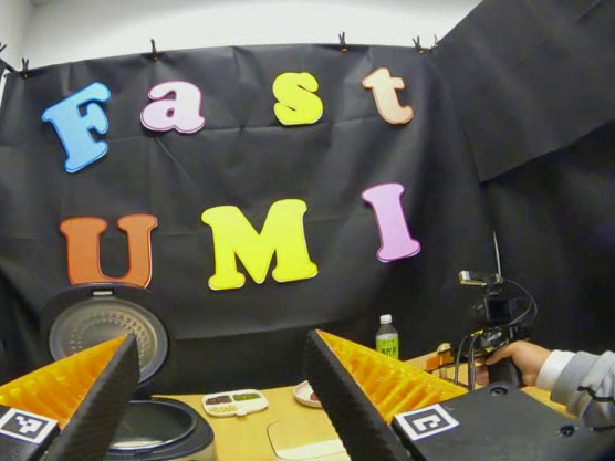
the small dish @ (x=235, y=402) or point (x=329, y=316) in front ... small dish @ (x=235, y=402)
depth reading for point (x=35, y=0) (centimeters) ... 145
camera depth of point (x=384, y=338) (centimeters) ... 91
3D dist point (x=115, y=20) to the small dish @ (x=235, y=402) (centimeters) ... 237
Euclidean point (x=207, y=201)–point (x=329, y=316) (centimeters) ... 58
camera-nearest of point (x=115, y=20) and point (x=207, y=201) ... point (x=207, y=201)
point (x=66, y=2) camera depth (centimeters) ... 155
